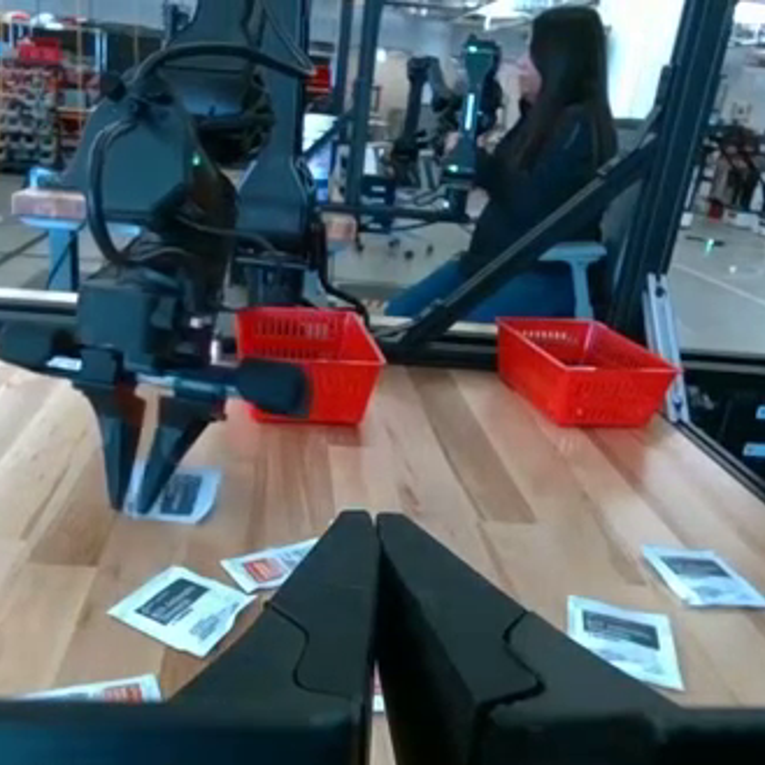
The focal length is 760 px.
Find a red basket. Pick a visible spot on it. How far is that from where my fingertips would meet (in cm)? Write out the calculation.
Where the fingertips would meet: at (383, 558), depth ~ 11.0 cm
Red basket: at (591, 380), depth ~ 63.3 cm
Forward = object depth - fingertip depth = 63.3 - 11.0 = 52.3 cm
Right of the fingertips ~ 22.4 cm
Down from the fingertips ~ -5.9 cm
Distance = sqrt(forward**2 + right**2 + down**2) = sqrt(52.3**2 + 22.4**2 + (-5.9)**2) = 57.2 cm
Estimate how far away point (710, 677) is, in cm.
36.2
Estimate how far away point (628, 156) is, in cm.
71.7
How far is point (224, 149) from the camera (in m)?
0.45
